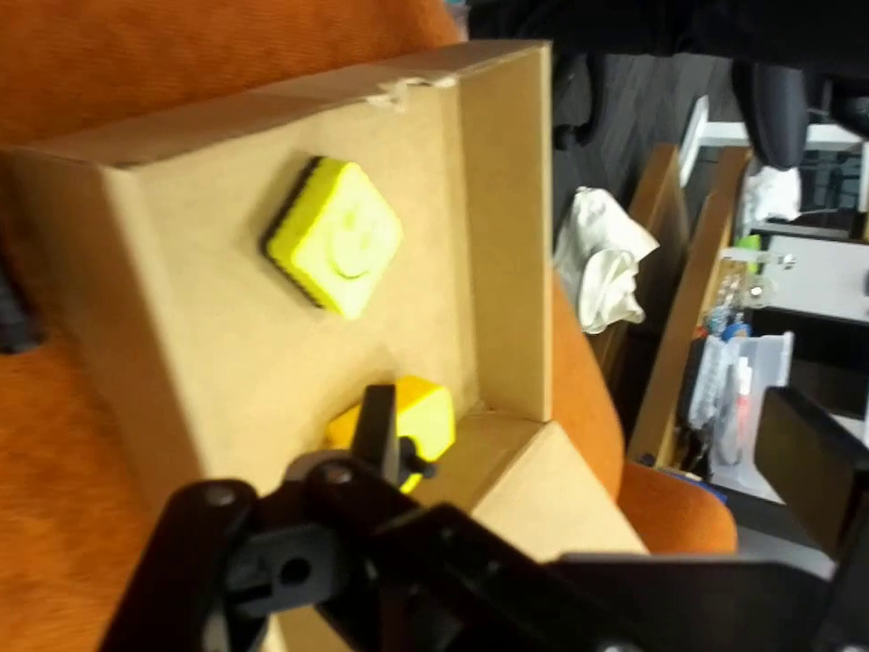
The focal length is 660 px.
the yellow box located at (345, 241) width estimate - 5.3 centimeters
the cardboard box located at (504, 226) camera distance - 38.6 centimeters
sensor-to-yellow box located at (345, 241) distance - 28.2 centimeters
